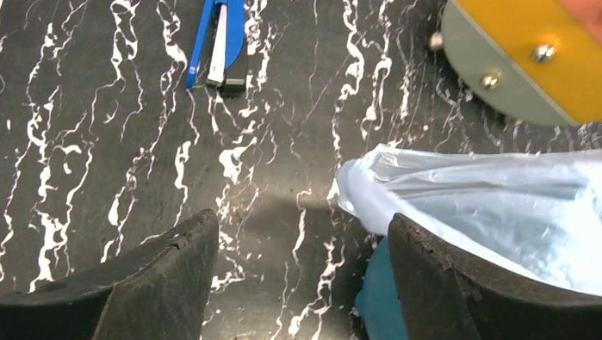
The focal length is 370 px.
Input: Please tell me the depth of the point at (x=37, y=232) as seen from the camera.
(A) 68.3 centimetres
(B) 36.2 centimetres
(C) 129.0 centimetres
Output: B
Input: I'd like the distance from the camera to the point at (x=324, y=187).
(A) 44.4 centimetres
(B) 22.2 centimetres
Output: A
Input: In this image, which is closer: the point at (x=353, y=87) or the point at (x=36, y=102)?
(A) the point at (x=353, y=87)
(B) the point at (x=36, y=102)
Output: B
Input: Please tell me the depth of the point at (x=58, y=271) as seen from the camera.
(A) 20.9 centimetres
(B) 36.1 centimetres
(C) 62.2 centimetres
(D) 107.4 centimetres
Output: B
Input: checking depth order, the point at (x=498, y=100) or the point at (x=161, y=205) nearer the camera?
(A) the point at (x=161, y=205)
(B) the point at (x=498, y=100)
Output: A
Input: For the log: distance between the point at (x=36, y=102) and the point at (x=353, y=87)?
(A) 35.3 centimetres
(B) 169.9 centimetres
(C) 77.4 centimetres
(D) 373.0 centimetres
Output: A
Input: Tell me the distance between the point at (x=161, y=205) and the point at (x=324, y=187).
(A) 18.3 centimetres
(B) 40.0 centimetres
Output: A
